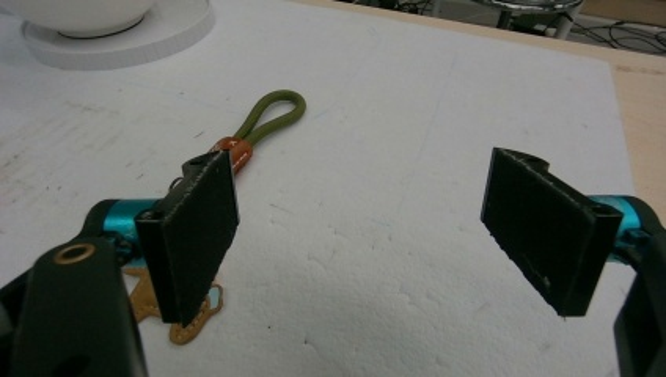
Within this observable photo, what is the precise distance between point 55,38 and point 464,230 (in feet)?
1.196

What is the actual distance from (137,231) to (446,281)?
0.430ft

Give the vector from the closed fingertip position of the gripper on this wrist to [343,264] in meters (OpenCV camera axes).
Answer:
(-0.004, 0.030, 0.050)

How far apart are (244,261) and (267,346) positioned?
0.042 meters

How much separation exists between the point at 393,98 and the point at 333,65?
0.215 ft

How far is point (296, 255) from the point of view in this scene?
6.51 inches

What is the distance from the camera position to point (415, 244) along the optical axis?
6.68 inches

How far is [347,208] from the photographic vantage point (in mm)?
185

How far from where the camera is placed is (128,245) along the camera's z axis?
3.01 inches

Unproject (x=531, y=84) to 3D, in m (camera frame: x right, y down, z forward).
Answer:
(0.158, -0.083, 0.270)

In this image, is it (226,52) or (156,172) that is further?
(226,52)

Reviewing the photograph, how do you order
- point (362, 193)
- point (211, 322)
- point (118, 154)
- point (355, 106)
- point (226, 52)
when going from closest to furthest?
point (211, 322) < point (362, 193) < point (118, 154) < point (355, 106) < point (226, 52)

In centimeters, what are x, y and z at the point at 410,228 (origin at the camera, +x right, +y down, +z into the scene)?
(4.0, 2.1, 17.6)

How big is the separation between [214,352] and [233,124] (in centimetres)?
14.8

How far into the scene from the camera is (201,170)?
0.295 ft

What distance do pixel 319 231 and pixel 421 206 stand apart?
0.058 m

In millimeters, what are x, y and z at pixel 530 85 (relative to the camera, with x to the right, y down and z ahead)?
(156, -81, 268)

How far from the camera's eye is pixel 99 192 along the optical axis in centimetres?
19.2

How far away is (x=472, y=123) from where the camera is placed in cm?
23.6

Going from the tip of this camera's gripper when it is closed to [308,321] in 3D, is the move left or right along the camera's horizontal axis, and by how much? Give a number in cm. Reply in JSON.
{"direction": "left", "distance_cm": 1.9}

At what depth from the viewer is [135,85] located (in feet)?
0.879

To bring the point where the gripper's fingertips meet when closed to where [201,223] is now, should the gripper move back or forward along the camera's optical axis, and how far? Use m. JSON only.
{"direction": "back", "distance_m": 0.027}

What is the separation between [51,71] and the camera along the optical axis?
11.12 inches

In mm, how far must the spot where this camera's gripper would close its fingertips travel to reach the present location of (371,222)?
69

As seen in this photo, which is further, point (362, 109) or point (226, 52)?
point (226, 52)

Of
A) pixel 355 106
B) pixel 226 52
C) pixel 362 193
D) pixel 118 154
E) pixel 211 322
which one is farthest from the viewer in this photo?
pixel 226 52
